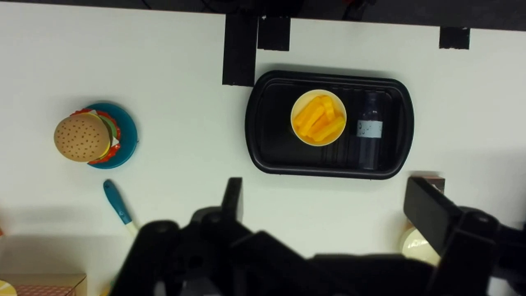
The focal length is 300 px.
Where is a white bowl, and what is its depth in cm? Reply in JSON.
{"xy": [337, 102], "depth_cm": 44.6}
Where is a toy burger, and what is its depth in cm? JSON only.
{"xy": [84, 137], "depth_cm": 40.5}
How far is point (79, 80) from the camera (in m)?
0.456
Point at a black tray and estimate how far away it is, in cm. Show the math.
Position in the image: (263, 164)
Edge pixels: (245, 119), (414, 132)
Apparent size = sqrt((414 - 245)^2 + (132 - 119)^2) = 169 px
Physical size ≈ 25.8 cm
Depth = focal length * physical size / apparent size = 300 * 25.8 / 169 = 45.8 cm
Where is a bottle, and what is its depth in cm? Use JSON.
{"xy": [370, 144], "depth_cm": 47.7}
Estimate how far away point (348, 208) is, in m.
0.494
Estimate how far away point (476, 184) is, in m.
0.501
